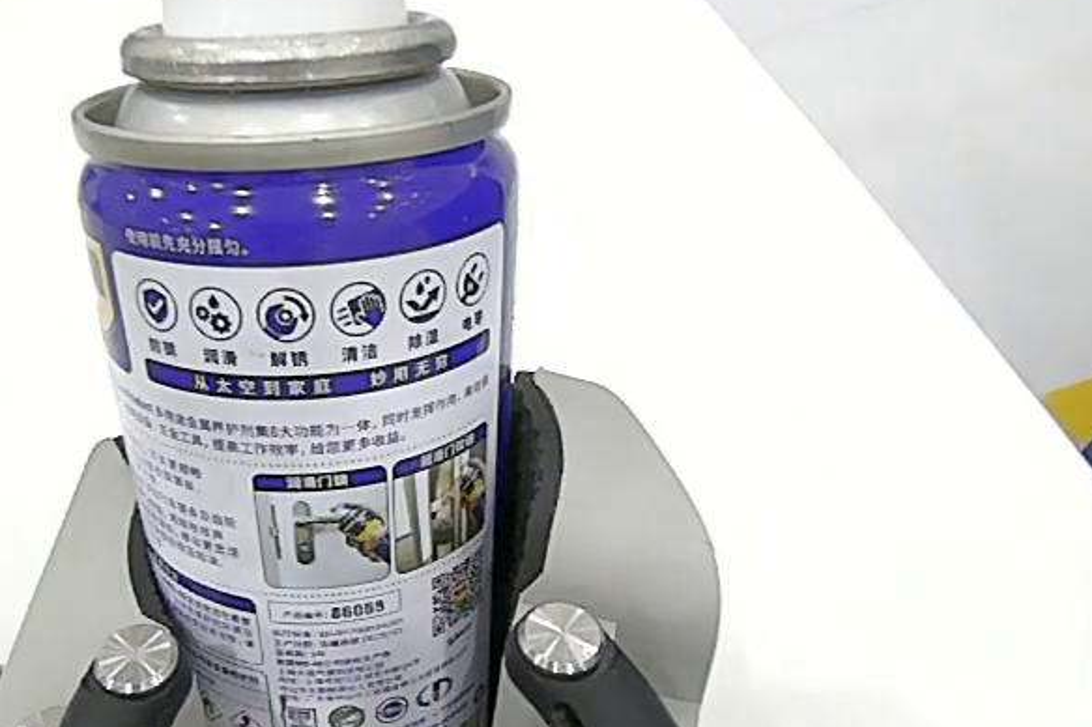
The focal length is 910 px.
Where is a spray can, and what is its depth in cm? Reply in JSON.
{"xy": [298, 200], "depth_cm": 7.3}
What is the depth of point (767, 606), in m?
0.148
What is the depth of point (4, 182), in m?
0.241
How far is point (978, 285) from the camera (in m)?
0.946
